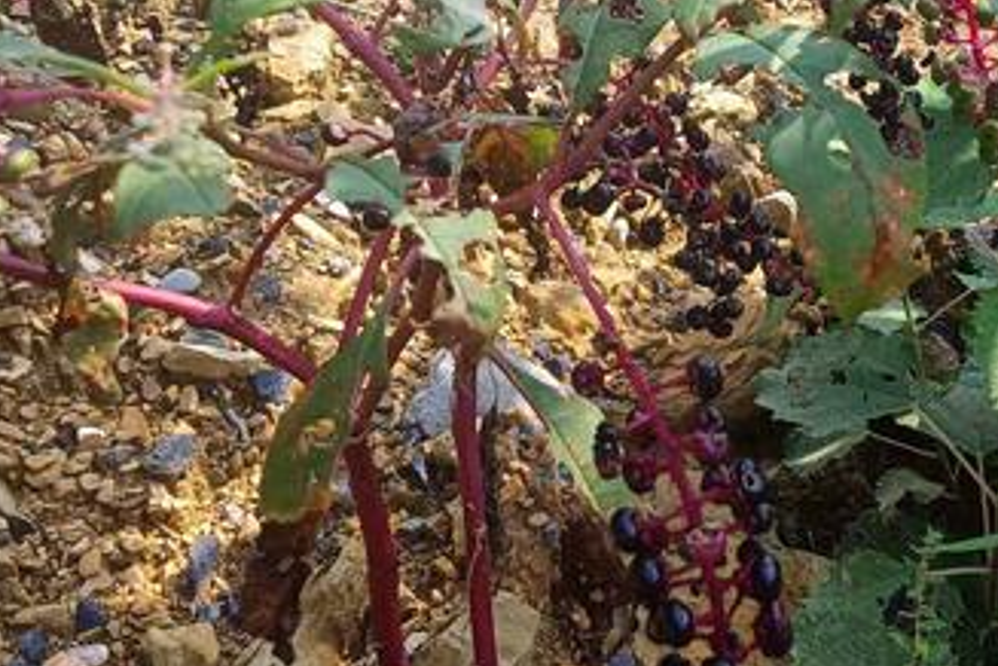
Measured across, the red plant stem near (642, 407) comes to 0.5 cm.
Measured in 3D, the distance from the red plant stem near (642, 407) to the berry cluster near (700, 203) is 11.1 cm.
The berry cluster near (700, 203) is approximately 3.4 cm in width.
